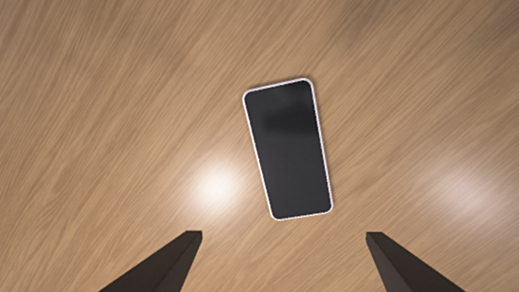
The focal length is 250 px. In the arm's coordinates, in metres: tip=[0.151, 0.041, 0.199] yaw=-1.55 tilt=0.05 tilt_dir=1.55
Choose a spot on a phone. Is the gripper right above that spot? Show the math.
Phone: pixel (289, 148)
Where the gripper would land: (291, 155)
Offset right in the picture ≈ -0.003 m
Offset up in the picture ≈ 0.008 m
Picture right, in the arm's axes = (cos(yaw), sin(yaw)) = (cos(-1.55), sin(-1.55)) = (0.021, -1.000)
Picture up, in the arm's axes = (-sin(yaw), cos(yaw)) = (1.000, 0.021)
Move = offset right * picture right + offset up * picture up = -0.003 * (0.021, -1.000) + 0.008 * (1.000, 0.021) = (0.008, 0.003) m
Goal = tip + move = (0.151, 0.041) + (0.008, 0.003) = (0.159, 0.044) m
Distance to move = sqrt(0.008^2 + 0.003^2) = 0.009 m
Lined up (within 0.02 m)? 0.009 < 0.02, so yes
